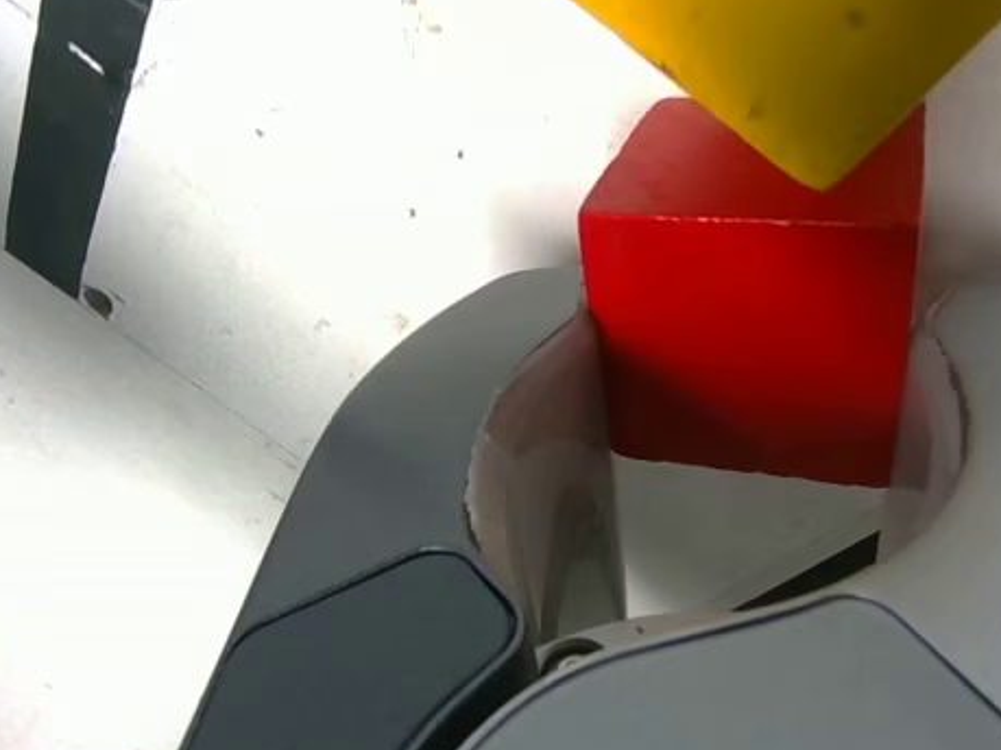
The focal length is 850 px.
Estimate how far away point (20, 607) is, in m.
0.33
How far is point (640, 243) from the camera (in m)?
0.10
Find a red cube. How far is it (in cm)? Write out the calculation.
Location: (749, 295)
Edges: (588, 281), (910, 298)
Size in the image = sqrt((910 - 588)^2 + (298 - 281)^2) = 322 px
Physical size: about 3.9 cm
Distance from the camera = focal length * physical size / size in the image = 850 * 3.9 / 322 = 10.3 cm
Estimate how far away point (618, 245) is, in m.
0.11
